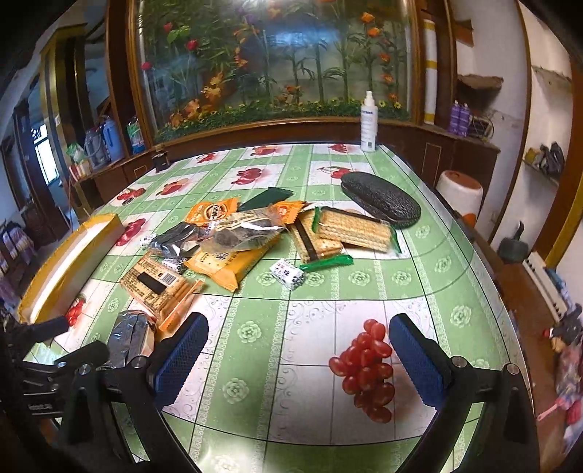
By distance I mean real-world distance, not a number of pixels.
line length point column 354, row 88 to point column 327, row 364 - 1428 mm
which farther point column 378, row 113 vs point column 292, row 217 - Point column 378, row 113
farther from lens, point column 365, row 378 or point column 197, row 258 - Point column 197, row 258
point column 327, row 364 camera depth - 167 mm
